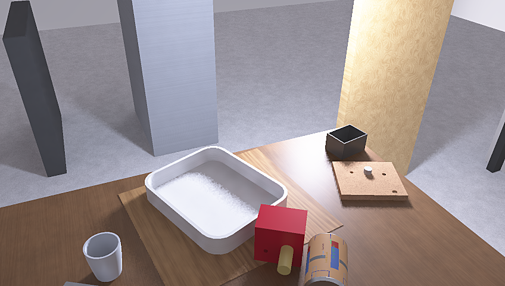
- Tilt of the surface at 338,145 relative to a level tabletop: 90°
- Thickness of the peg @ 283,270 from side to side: 0.024 meters
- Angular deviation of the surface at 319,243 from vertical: 62°
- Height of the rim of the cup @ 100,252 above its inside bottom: 0.064 meters
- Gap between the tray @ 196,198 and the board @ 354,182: 0.131 meters
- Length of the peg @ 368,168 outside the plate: 0.013 meters
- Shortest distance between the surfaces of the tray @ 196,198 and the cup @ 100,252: 0.131 meters
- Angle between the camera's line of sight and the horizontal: 33°
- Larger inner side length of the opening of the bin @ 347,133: 0.084 meters
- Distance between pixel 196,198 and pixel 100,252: 0.247 meters
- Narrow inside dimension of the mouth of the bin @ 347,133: 0.061 meters
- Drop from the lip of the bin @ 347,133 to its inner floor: 0.049 meters
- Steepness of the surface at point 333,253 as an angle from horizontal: 13°
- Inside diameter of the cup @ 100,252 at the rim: 0.057 meters
